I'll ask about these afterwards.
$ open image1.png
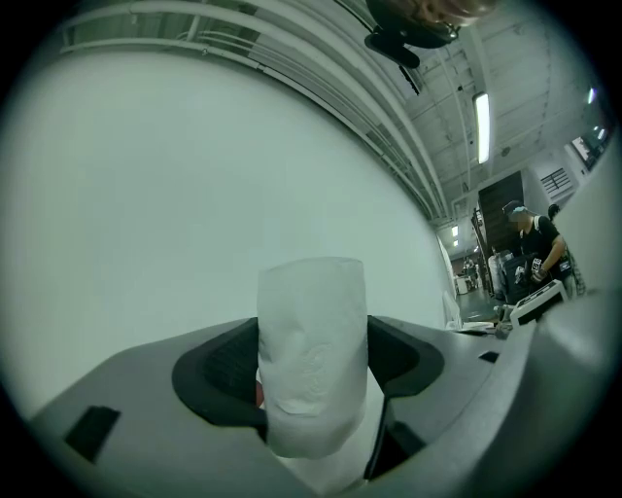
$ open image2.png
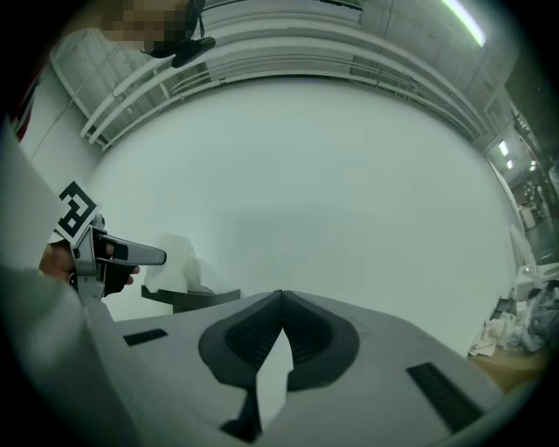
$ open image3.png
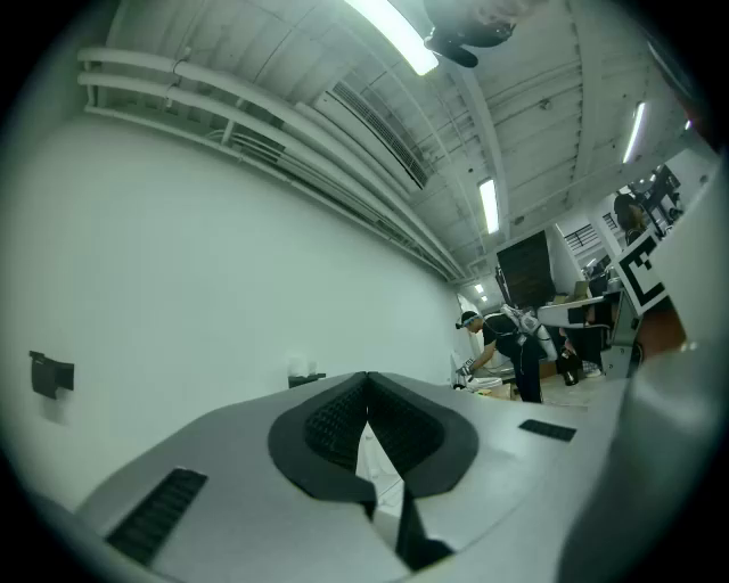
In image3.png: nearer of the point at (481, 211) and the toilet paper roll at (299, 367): the toilet paper roll at (299, 367)
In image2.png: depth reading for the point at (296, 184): 31 centimeters
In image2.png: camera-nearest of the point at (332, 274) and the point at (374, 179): the point at (332, 274)
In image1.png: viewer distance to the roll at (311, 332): 7 centimeters
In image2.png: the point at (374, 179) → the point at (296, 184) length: 23 centimeters
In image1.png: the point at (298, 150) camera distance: 54 centimeters
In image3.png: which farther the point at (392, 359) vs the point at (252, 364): the point at (392, 359)
